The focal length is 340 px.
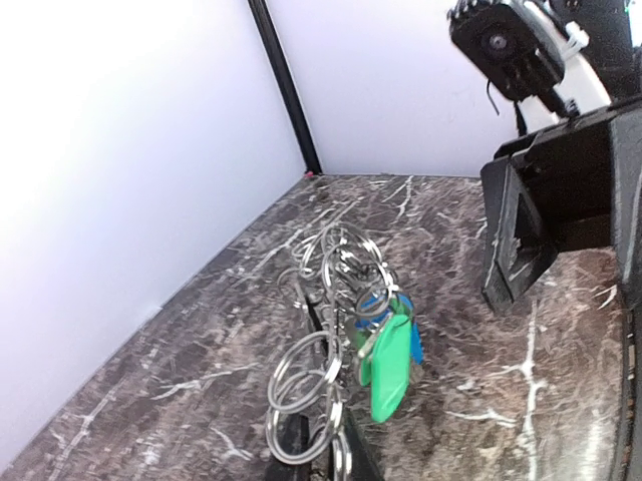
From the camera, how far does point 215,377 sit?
1.406ft

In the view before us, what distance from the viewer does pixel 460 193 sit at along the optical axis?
1.991ft

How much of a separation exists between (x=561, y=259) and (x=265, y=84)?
2.439ft

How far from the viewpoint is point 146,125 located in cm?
57.5

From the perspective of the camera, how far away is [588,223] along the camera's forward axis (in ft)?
0.460

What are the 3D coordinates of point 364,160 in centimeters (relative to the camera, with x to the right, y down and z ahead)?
(13.5, -21.2, 87.4)

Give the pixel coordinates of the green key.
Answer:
[387,371]

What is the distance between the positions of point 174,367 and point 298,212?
415 millimetres

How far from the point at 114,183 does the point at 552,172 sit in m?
0.626

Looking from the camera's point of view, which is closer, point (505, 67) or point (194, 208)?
point (505, 67)

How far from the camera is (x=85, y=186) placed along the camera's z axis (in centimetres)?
49.9

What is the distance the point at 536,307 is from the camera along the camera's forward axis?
1.159ft

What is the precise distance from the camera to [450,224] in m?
0.541

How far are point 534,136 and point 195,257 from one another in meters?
0.661

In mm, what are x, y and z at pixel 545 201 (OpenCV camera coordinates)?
(126, -22, 156)

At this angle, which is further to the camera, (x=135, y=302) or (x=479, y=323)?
(x=135, y=302)

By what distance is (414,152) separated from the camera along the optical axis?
0.772m
